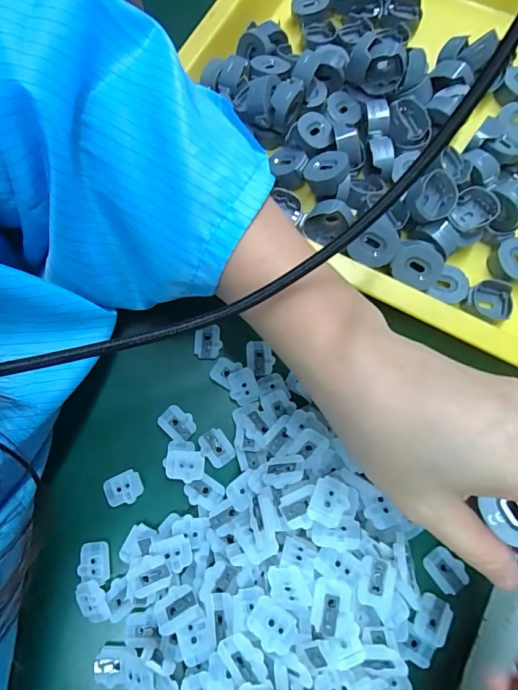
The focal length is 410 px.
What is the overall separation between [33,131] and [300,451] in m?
0.191

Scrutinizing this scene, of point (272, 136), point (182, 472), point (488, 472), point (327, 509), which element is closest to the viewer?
point (488, 472)

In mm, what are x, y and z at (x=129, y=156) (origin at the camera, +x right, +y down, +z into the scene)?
(-61, -88, 184)

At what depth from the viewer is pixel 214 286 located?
0.192 m

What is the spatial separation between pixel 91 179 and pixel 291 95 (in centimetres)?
14.4

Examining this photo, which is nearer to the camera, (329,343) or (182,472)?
(329,343)

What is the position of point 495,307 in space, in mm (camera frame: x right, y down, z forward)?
(146, -23, 264)

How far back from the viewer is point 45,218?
0.191 m

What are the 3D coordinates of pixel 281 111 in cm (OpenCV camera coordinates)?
(1.3, -14.9, 25.8)

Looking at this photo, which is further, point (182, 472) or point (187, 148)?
point (182, 472)

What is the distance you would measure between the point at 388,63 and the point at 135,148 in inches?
7.62

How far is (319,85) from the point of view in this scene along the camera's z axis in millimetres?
288

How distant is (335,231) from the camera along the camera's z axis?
0.262 m

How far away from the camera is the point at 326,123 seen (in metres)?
0.270

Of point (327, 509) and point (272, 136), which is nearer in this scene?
point (327, 509)

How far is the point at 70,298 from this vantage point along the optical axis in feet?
0.649

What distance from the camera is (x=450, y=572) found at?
8.90 inches

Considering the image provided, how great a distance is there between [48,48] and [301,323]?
14.6cm

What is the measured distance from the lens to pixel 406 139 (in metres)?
0.271

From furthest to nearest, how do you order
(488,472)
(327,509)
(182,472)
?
(182,472), (327,509), (488,472)

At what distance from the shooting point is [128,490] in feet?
0.751

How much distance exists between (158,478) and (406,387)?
0.492 ft

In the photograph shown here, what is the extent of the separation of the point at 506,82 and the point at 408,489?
0.960ft
